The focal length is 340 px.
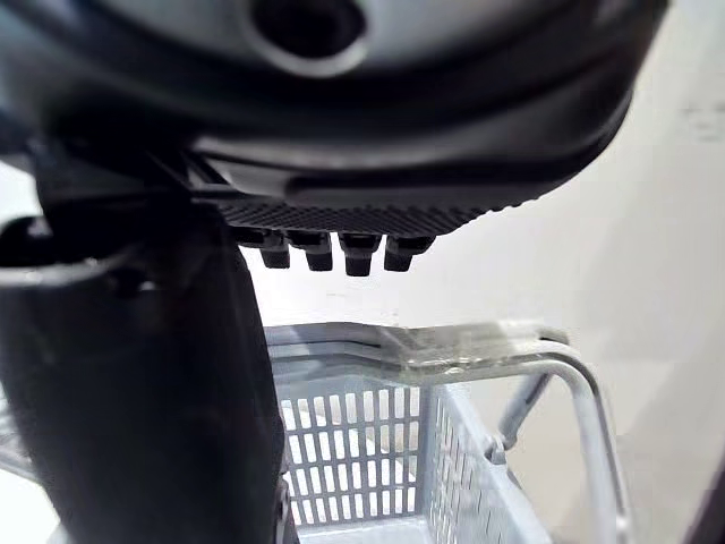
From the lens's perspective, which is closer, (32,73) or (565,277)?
(32,73)

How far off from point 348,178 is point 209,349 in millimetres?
40

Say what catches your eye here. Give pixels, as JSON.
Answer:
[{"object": "handle", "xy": [476, 340]}]

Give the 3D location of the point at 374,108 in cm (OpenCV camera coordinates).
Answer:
(0.1, -2.6, 5.3)

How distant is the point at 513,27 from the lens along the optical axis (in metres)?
0.046

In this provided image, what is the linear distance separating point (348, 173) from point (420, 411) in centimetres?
32.4

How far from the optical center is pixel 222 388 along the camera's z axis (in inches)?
2.63

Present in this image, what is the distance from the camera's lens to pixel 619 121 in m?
0.062

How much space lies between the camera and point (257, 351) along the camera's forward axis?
0.249 feet

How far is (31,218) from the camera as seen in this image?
5.6 cm

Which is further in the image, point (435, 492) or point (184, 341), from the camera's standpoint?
point (435, 492)

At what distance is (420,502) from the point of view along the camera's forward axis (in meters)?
0.354

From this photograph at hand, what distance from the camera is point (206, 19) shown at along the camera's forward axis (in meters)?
0.043

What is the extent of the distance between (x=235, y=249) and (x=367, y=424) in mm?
325

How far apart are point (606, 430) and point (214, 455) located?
0.581 ft

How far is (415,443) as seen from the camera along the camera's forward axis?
353mm

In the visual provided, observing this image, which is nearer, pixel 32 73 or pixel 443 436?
pixel 32 73

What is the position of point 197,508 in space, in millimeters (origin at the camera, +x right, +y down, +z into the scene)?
(-32, 43, 65)
